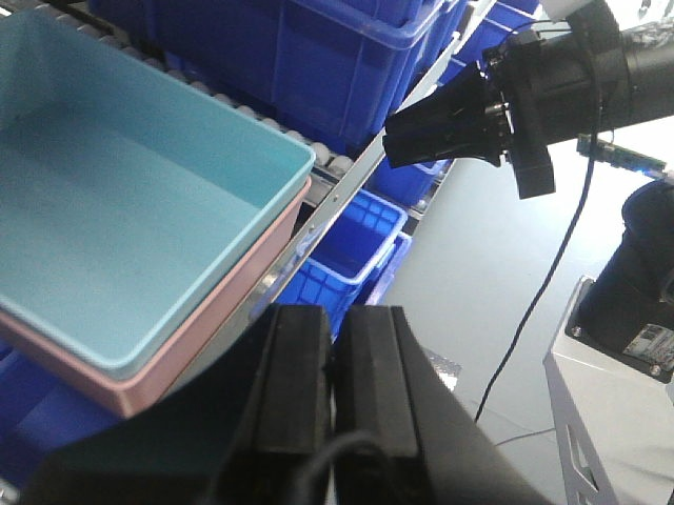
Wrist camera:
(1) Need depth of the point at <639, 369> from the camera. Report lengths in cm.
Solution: 50.5
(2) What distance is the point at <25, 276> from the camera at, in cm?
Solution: 43.1
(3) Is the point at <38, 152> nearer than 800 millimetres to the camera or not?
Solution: yes
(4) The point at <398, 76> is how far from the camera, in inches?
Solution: 22.9
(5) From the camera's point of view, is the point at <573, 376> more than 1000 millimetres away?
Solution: no
